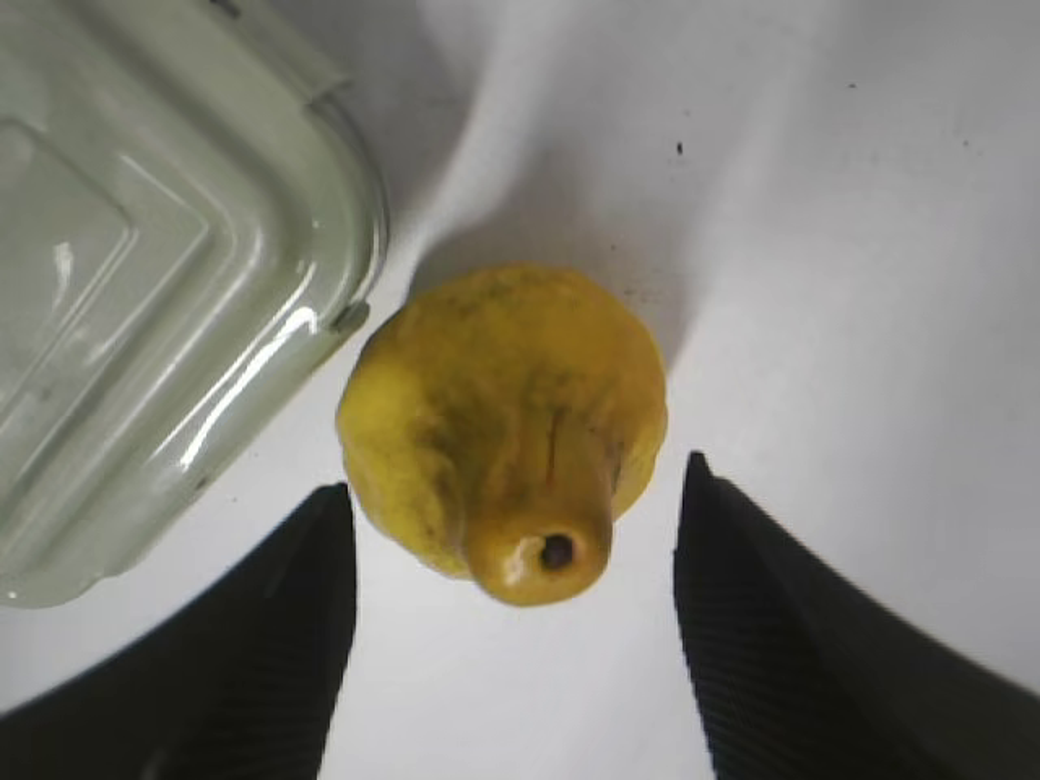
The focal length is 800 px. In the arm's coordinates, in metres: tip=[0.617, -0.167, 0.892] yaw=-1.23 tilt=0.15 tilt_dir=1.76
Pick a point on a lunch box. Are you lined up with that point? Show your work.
Lunch box: pixel (145, 277)
Going straight down, the gripper lands at: (519, 510)
Gap right in the picture ≈ -0.071 m
Gap up in the picture ≈ 0.027 m
Picture right, in the arm's axes = (cos(yaw), sin(yaw)) = (cos(-1.23), sin(-1.23)) = (0.334, -0.942)
Picture up, in the arm's axes = (-sin(yaw), cos(yaw)) = (0.942, 0.334)
Move = gap right × picture right + gap up × picture up = -0.071 × (0.334, -0.942) + 0.027 × (0.942, 0.334) = (0.002, 0.076) m
New position = tip + move = (0.617, -0.167) + (0.002, 0.076) = (0.619, -0.091) m
Distance to move = √(0.002² + 0.076²) = 0.076 m
Lined up (within 0.02 m)? 0.076 ≥ 0.02, so no
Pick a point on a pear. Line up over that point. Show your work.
Pear: pixel (486, 424)
Going straight down, the gripper lands at: (519, 510)
Gap right in the picture ≈ -0.008 m
Gap up in the picture ≈ 0.004 m
Picture right, in the arm's axes = (cos(yaw), sin(yaw)) = (cos(-1.23), sin(-1.23)) = (0.334, -0.942)
Picture up, in the arm's axes = (-sin(yaw), cos(yaw)) = (0.942, 0.334)
Move = gap right × picture right + gap up × picture up = -0.008 × (0.334, -0.942) + 0.004 × (0.942, 0.334) = (0.001, 0.009) m
New position = tip + move = (0.617, -0.167) + (0.001, 0.009) = (0.618, -0.158) m
Distance to move = √(0.001² + 0.009²) = 0.009 m
Lined up before the move (within 0.02 m)? 0.009 < 0.02, so yes
